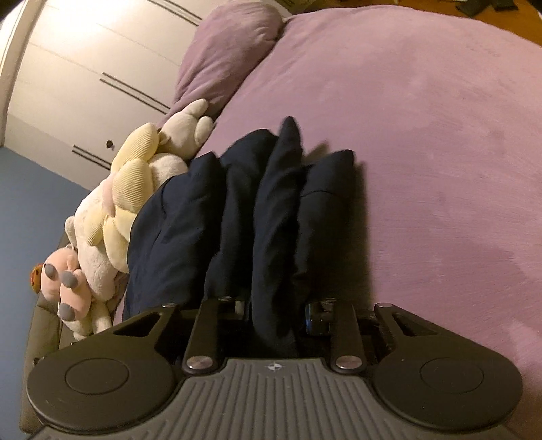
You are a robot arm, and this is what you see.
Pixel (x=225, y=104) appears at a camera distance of 28.1 inches.
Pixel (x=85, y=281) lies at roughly 39.0 inches from the camera.
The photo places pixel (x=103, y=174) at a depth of 83.6 inches.
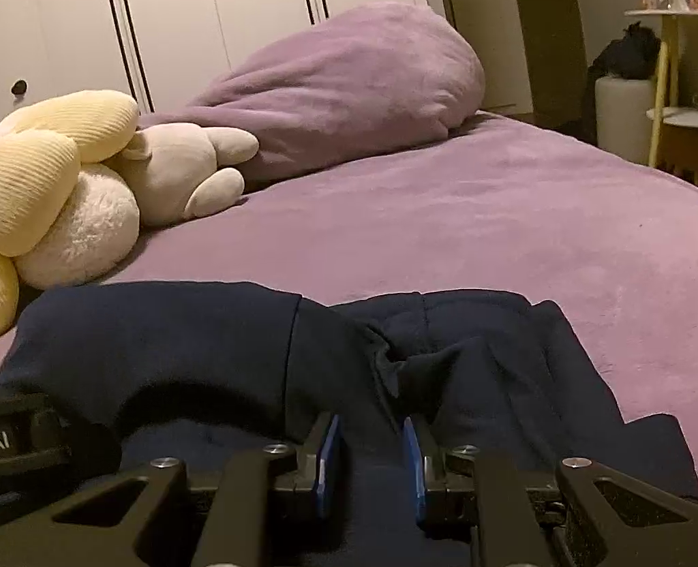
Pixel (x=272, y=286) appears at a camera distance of 15.2 inches.
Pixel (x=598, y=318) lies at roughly 9.6 inches from the camera.
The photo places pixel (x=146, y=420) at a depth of 6.0 inches.
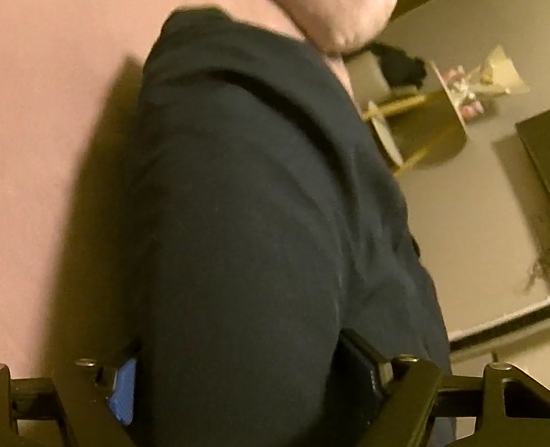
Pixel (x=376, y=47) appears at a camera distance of 94.3 inches.
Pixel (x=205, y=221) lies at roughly 5.8 inches from the camera.
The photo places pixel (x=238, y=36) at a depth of 8.5 inches.
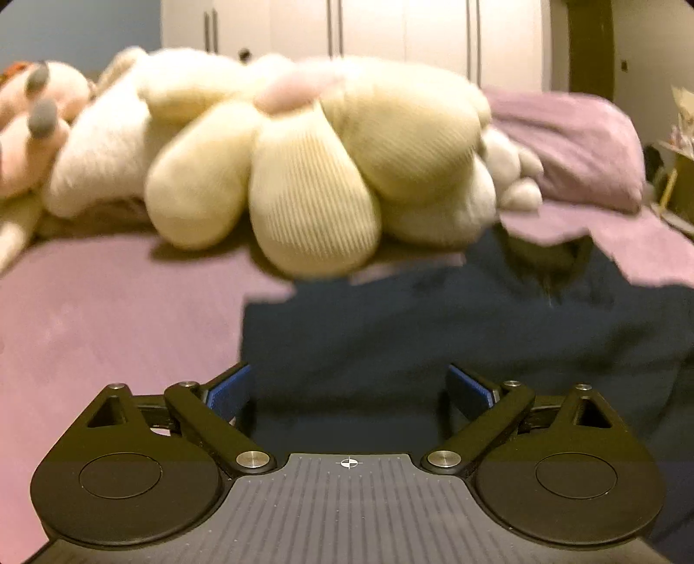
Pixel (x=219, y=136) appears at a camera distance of 13.8 inches.
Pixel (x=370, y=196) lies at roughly 13.4 inches from the camera.
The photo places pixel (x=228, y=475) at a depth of 2.4 inches.
